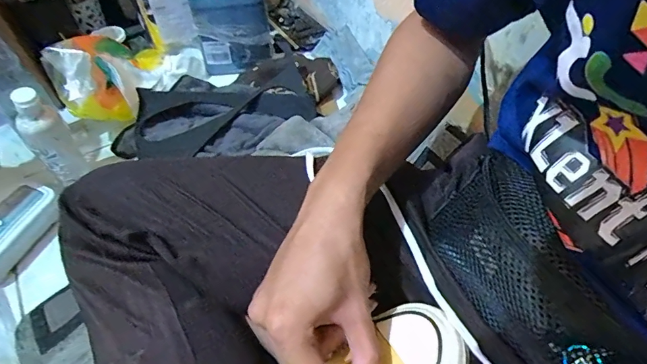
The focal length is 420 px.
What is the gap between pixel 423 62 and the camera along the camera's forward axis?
0.360 metres

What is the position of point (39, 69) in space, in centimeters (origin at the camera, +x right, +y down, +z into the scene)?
(-39.9, -15.8, 58.6)

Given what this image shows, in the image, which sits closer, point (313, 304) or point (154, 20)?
point (313, 304)

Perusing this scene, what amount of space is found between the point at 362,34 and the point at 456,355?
631 mm

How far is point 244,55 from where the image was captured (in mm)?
735

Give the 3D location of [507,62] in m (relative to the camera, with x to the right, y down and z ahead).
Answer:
(0.236, -0.153, 0.535)

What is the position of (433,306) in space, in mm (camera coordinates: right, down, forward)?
(86, 97, 325)

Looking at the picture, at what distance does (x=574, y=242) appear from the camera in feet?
0.799

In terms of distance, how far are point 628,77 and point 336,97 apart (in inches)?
21.96

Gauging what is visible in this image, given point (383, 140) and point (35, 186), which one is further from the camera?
point (35, 186)

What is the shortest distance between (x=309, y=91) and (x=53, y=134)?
372mm

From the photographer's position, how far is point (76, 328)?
0.417m

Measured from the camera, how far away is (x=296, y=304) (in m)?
0.254

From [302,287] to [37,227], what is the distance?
454mm

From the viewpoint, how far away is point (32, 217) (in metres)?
0.530

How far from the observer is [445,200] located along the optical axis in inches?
14.69

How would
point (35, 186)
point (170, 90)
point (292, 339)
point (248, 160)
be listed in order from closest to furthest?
point (292, 339) < point (248, 160) < point (35, 186) < point (170, 90)

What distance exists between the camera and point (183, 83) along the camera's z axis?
690mm

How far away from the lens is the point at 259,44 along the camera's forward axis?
73.4cm

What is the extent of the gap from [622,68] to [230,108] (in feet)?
1.825

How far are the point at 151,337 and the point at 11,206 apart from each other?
352mm

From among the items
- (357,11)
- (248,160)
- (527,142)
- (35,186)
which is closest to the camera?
(527,142)

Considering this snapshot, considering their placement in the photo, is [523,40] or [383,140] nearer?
[383,140]
